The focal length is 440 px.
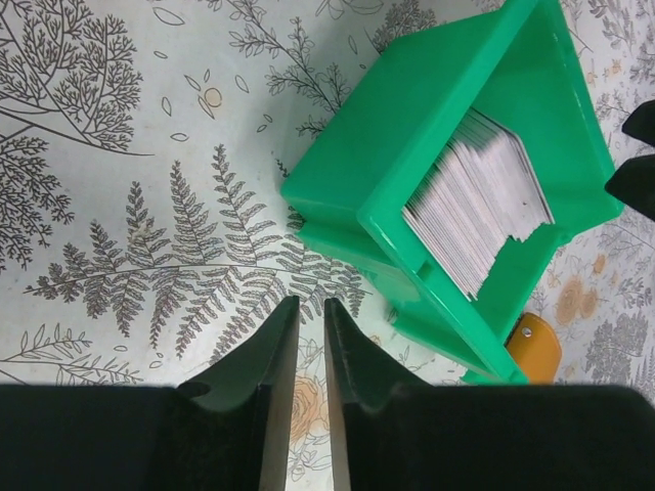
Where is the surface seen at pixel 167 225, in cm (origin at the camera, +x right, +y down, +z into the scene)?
(-6.5, -0.8, 17.6)

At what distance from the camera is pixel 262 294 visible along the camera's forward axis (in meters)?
0.208

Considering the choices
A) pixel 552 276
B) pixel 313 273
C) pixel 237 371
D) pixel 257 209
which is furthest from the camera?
pixel 552 276

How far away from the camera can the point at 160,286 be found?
7.04 inches

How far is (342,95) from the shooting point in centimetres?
21.3

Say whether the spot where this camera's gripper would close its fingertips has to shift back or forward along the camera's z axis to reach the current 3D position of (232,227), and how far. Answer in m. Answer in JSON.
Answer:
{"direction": "forward", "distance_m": 0.044}

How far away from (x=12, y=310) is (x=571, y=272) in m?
0.402

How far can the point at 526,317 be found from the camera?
0.344 metres

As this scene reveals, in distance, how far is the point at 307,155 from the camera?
202 mm

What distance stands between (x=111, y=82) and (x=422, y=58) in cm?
12.0

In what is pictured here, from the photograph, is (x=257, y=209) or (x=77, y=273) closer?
(x=77, y=273)

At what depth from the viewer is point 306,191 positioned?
0.181 m

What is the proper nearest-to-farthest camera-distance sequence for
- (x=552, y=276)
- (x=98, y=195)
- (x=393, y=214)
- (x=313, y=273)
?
(x=393, y=214), (x=98, y=195), (x=313, y=273), (x=552, y=276)

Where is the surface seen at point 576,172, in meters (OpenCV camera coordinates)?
(0.127, -0.037, 0.227)

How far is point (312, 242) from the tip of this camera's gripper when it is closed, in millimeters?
57

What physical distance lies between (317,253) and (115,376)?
0.105 m

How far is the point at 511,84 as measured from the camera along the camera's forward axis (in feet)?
0.663

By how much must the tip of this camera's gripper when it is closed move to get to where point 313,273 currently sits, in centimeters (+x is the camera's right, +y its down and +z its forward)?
(-0.2, -0.6, 7.4)

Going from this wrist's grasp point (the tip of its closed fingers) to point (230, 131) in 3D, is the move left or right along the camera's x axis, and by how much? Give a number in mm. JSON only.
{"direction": "left", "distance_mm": 35}

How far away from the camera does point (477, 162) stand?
0.160 meters

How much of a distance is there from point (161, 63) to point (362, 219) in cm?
9.8

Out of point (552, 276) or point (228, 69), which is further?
point (552, 276)

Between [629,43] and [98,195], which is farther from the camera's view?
[629,43]

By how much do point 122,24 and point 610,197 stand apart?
0.782 ft

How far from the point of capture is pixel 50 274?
0.508 ft

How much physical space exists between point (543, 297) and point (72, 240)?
0.347 meters

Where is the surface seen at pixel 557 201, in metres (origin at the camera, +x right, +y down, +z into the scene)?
(0.133, -0.026, 0.256)
